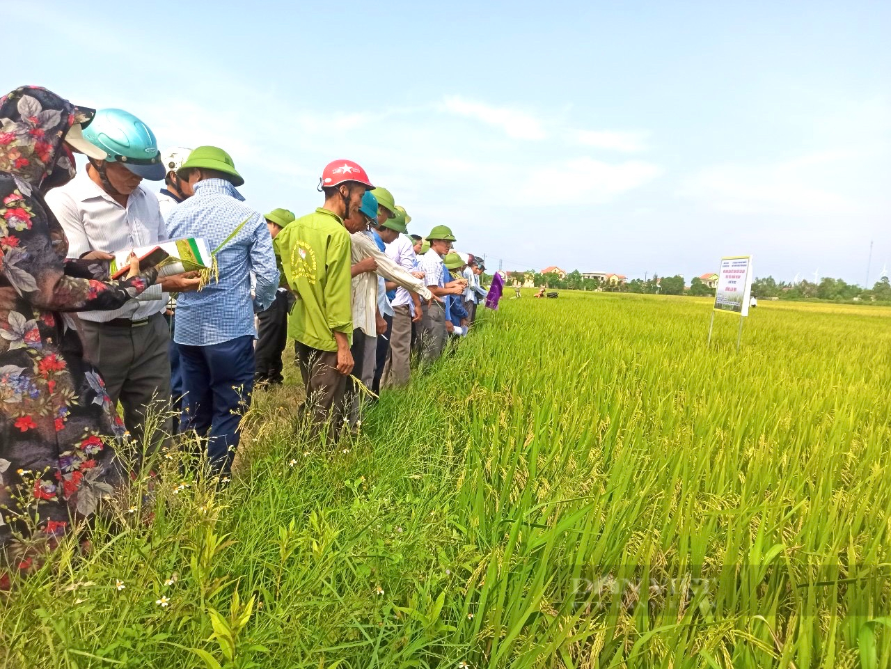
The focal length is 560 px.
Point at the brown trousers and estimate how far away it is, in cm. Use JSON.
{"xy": [321, 388], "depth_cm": 257.9}
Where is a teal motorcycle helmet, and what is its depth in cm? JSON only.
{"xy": [127, 143], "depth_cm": 198.0}
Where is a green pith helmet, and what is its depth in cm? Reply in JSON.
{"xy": [212, 162], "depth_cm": 267.0}
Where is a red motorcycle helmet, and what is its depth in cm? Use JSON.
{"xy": [343, 175], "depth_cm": 260.2}
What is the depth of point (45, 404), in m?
1.690
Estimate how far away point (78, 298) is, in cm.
169.8
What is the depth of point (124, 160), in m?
1.997
